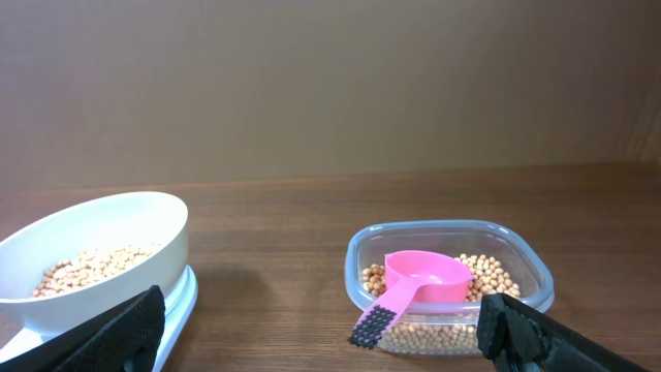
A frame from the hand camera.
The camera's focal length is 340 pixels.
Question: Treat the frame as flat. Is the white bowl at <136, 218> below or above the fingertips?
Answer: Above

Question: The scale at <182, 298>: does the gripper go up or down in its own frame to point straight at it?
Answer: Down

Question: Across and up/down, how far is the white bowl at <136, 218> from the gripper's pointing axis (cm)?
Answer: Left 21.8 centimetres and down 12.0 centimetres

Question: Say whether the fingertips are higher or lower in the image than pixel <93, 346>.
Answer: Higher

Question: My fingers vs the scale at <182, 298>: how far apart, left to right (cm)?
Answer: Left 14.5 centimetres

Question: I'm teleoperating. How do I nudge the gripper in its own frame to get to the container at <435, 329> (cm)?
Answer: Right 8.2 centimetres, down 13.5 centimetres and forward 11.6 centimetres

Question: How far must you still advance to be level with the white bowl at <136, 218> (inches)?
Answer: 10.1 inches

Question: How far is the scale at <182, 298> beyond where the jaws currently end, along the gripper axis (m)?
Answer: 0.181 metres

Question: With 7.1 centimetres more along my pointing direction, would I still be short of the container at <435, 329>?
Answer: Yes

